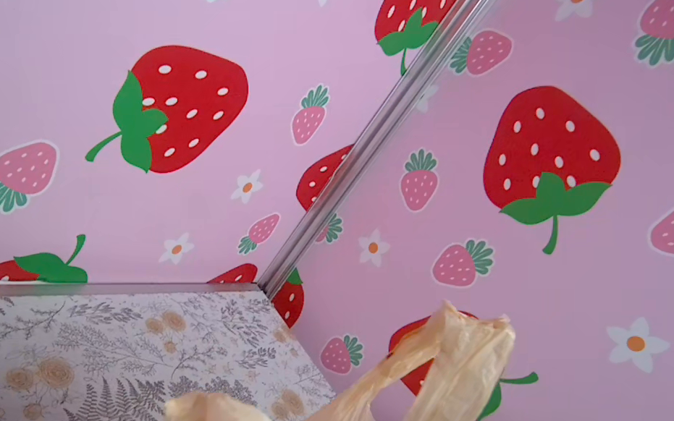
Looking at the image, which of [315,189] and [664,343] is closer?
[664,343]

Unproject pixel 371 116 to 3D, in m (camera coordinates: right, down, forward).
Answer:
(0.050, -0.150, 0.890)

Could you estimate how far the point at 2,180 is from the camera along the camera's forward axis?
484mm

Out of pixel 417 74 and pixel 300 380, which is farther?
pixel 417 74

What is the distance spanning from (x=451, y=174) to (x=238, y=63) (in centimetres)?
39.6

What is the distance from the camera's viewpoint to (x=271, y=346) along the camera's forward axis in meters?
0.81

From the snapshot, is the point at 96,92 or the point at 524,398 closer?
the point at 96,92

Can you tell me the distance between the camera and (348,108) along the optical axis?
83.6cm

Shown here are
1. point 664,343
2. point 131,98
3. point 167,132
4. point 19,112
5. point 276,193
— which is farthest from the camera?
point 276,193

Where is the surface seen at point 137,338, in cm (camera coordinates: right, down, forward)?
(-27.4, 16.5, 61.7)

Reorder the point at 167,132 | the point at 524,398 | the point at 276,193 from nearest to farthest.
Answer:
the point at 167,132
the point at 524,398
the point at 276,193

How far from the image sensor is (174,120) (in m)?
0.60

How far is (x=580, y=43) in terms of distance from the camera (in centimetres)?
77.0

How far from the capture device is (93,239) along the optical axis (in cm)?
61.9

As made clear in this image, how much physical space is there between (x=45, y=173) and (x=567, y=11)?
2.419 feet

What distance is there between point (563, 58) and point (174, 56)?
0.55 m

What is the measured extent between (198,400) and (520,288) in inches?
29.01

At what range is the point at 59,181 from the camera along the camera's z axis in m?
0.54

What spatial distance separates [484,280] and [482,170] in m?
0.16

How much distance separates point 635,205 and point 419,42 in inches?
15.03

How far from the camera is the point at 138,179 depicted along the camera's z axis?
61.7 centimetres

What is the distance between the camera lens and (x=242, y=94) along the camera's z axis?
2.160 feet

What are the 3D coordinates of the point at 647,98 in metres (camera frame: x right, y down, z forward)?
(0.388, -0.130, 0.719)
